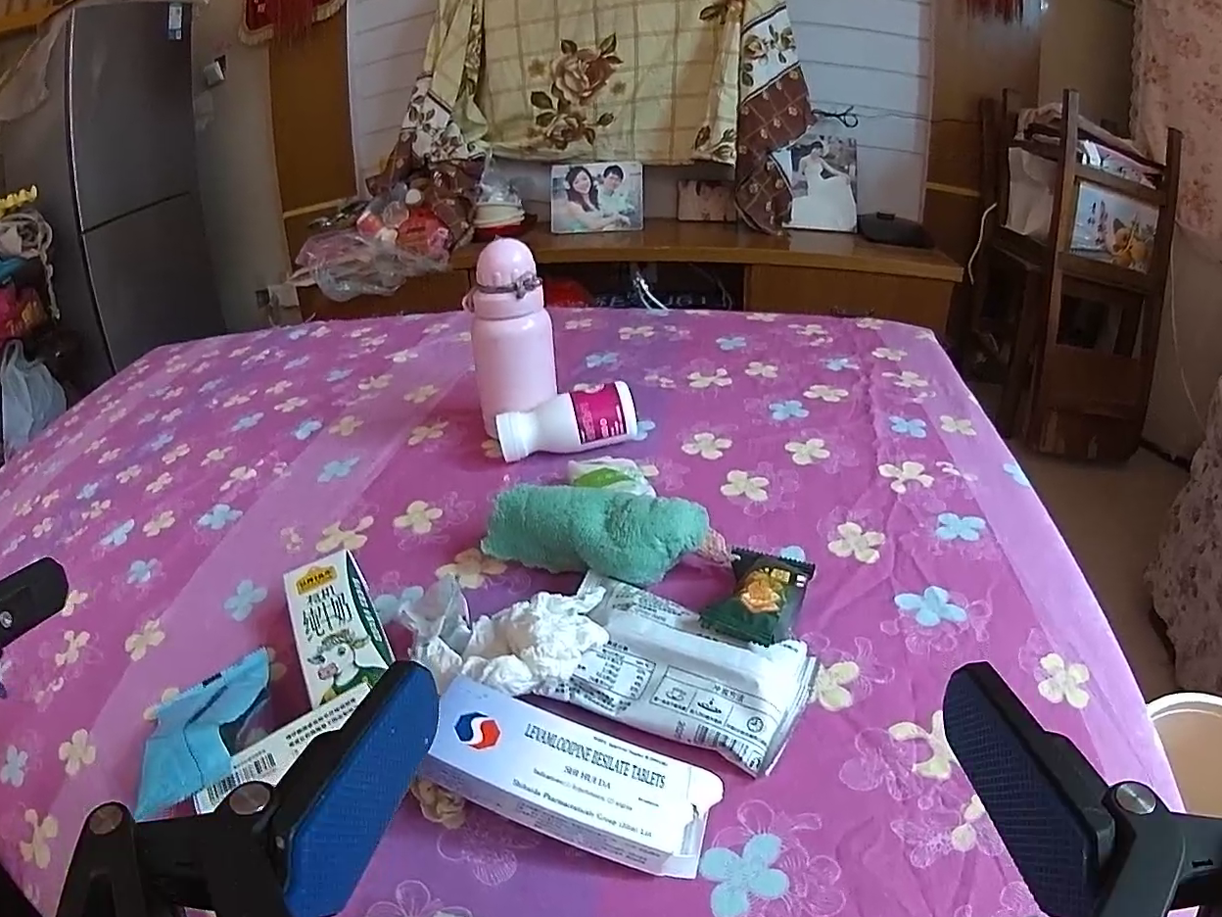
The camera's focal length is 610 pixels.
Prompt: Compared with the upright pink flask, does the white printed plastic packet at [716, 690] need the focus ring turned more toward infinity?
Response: no

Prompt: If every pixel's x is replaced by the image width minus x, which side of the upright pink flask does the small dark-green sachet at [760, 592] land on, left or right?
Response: left

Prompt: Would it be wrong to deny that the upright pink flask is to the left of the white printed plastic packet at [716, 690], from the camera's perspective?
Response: yes

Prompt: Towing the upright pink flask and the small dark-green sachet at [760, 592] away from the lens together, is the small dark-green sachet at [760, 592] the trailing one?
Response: yes

